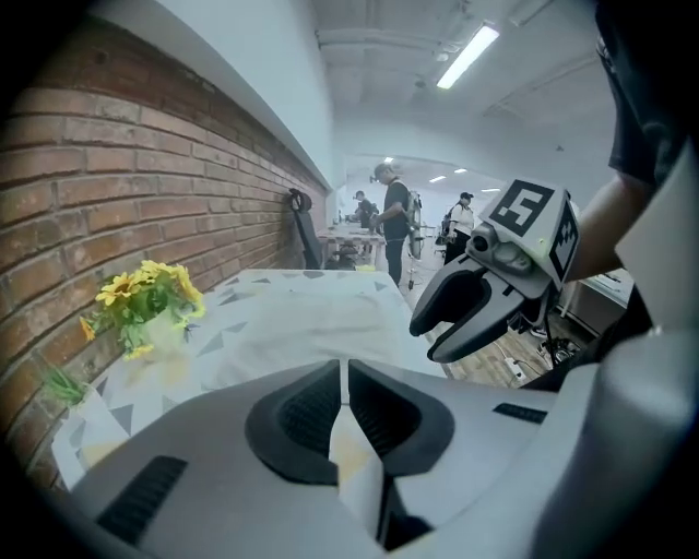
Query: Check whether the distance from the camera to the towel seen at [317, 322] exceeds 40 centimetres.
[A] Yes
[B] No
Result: B
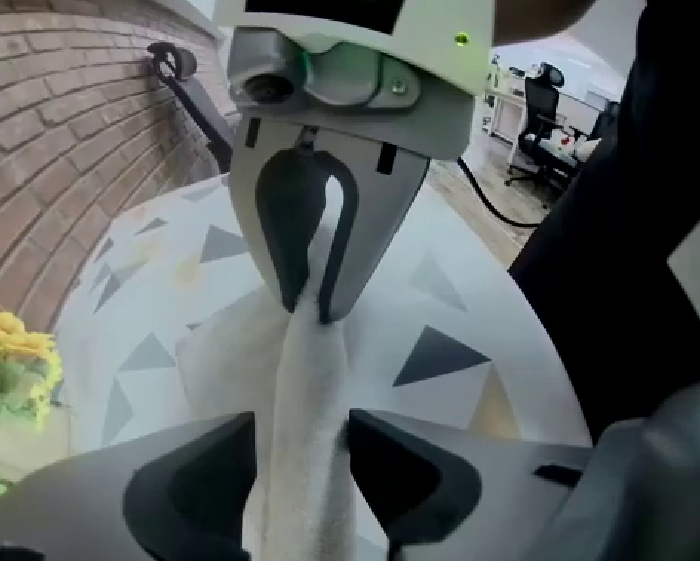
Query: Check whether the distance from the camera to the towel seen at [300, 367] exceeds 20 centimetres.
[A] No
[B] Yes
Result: A
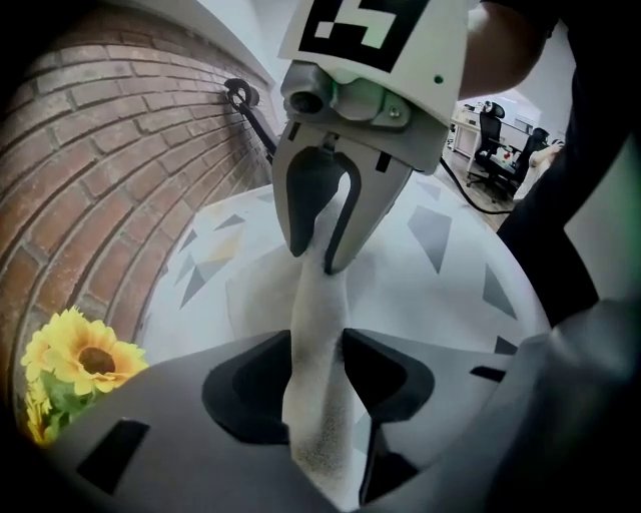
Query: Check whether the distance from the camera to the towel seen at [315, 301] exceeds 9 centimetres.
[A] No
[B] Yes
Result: B
